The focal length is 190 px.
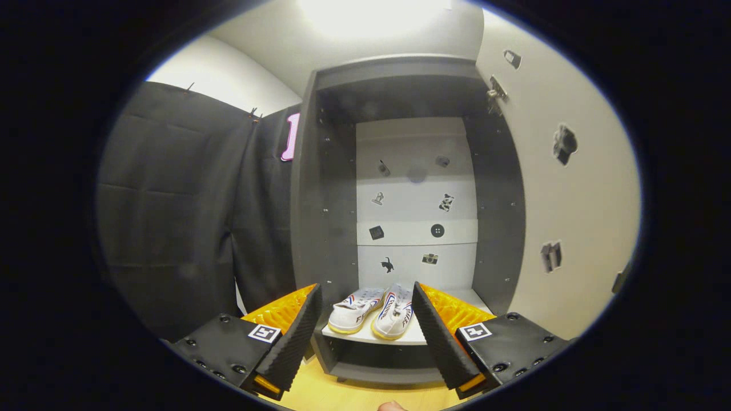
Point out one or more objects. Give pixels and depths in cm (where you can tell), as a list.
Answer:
- grey shoe cabinet (325,188): 34.0 cm
- black cloth wall (183,217)

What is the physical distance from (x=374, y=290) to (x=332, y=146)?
404 mm

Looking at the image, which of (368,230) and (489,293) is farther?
(368,230)

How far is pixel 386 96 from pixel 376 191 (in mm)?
297

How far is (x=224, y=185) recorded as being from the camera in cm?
67.6

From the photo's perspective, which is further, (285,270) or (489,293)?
(285,270)

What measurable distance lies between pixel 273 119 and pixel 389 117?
67.9cm

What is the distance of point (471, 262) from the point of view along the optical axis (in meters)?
0.450

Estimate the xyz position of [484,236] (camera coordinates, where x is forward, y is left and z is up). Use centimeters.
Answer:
(40.3, -28.4, -6.7)

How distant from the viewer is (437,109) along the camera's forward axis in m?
0.426

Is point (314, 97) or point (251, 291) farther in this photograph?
point (251, 291)

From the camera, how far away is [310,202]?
11.24 inches

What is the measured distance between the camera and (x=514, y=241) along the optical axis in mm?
247

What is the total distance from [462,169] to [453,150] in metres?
0.072

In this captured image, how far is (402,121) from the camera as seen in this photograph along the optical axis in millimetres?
529

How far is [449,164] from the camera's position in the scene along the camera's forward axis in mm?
489

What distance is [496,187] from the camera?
32.3 cm

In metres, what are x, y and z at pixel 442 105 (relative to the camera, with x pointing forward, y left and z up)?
(0.395, -0.194, 0.329)
